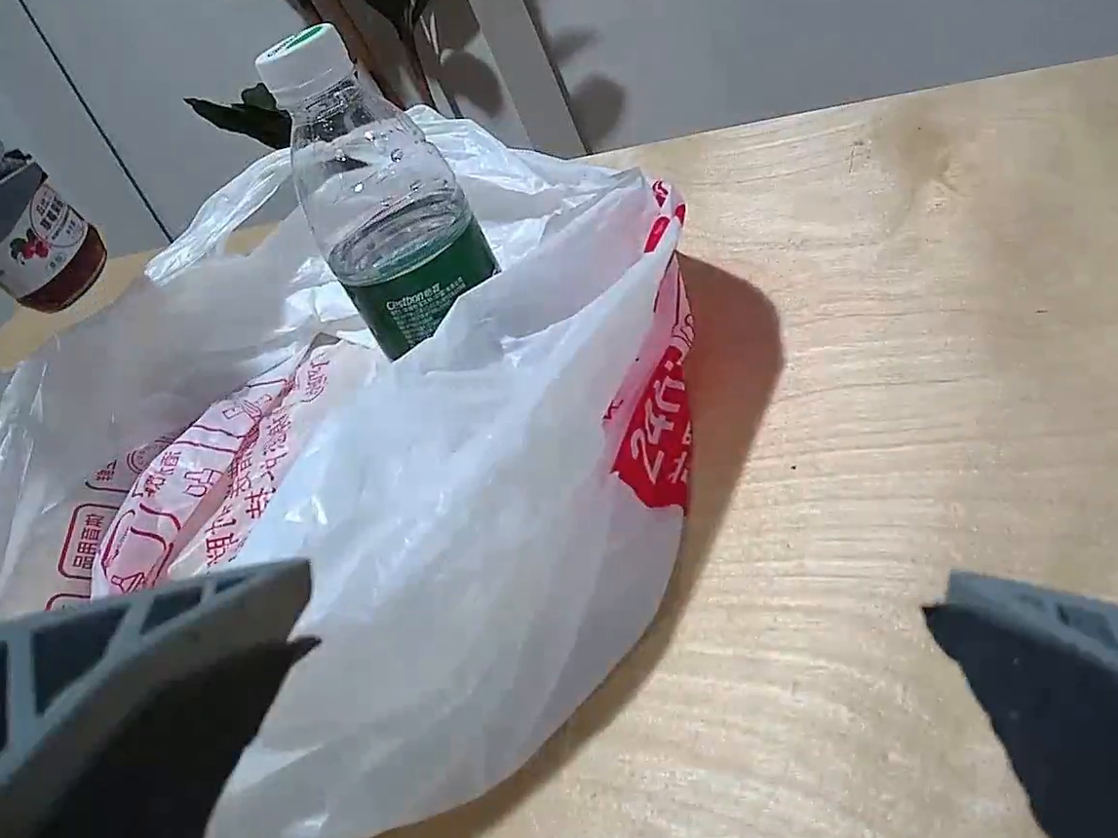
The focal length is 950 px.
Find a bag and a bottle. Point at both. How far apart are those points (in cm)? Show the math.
Bag: pixel (485, 498), depth: about 27.9 cm
Bottle: pixel (399, 236), depth: about 35.5 cm
Offset in the image plane: about 9.4 cm
Depth offset = 35.5 - 27.9 = 7.6 cm
Straight-line distance = sqrt(offset in the image plane^2 + depth offset^2) = sqrt(9.4^2 + 7.6^2) = 12.1 cm
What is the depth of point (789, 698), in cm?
26.5
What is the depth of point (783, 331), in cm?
40.7
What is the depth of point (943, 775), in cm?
23.0
